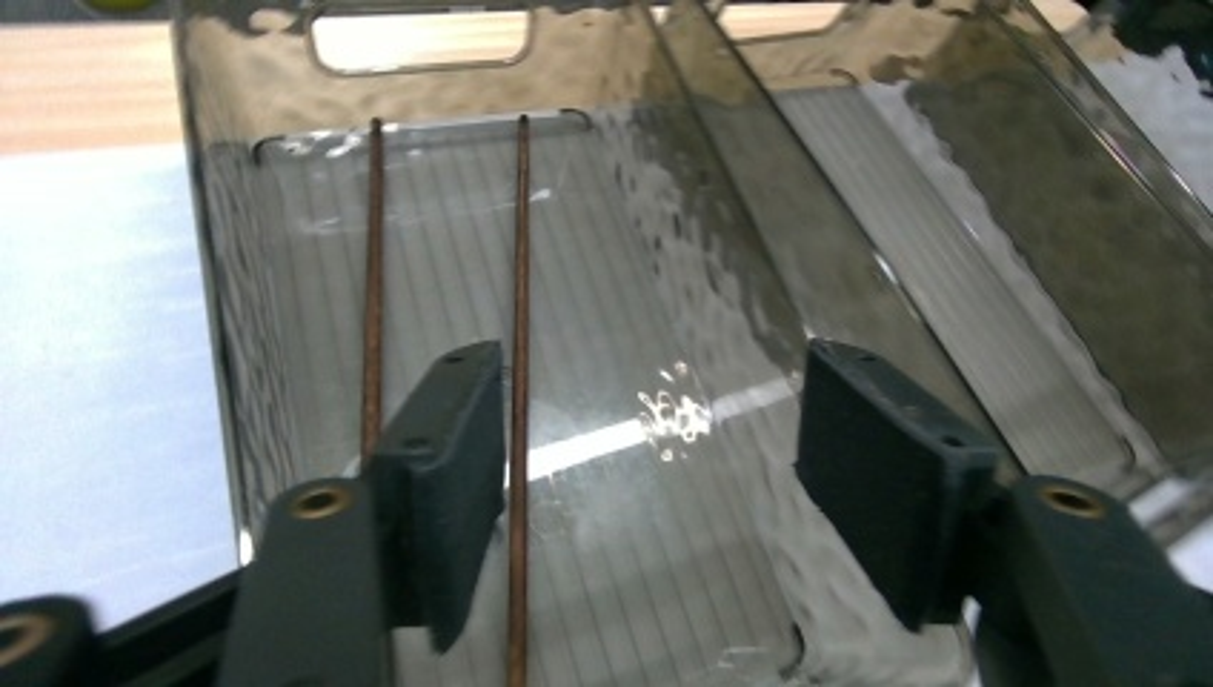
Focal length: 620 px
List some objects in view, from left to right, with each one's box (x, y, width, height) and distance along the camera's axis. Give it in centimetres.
clear plastic bin: [177, 0, 819, 687]; 23.7 cm
brown wooden stick: [360, 117, 23, 352]; 22.9 cm
clear plastic bin: [664, 0, 549, 538]; 29.6 cm

